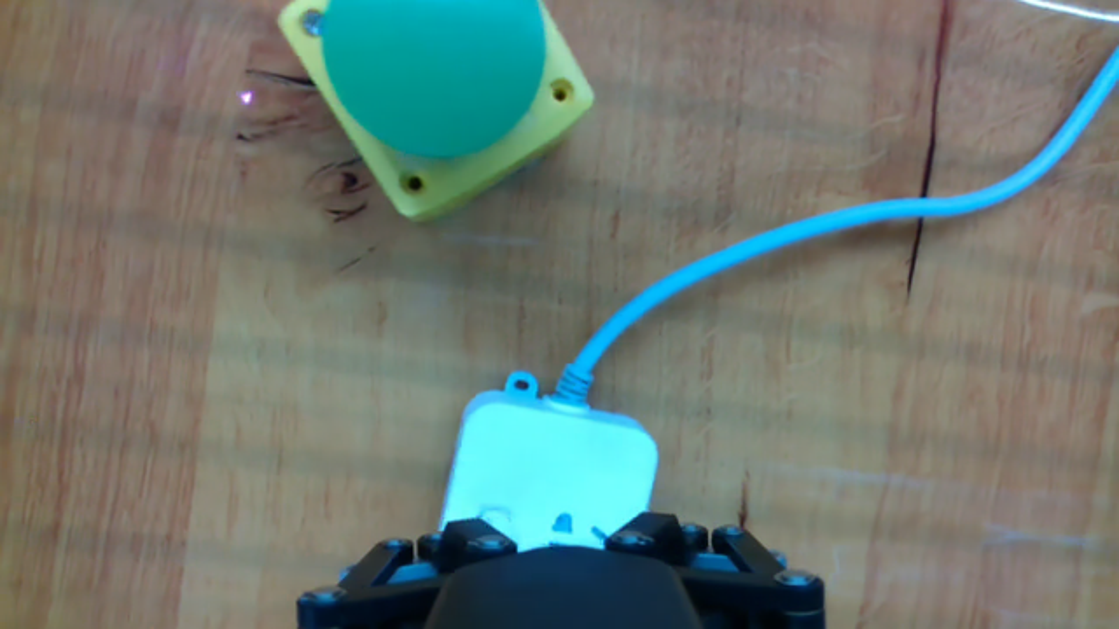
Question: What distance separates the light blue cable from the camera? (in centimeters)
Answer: 30.1 cm

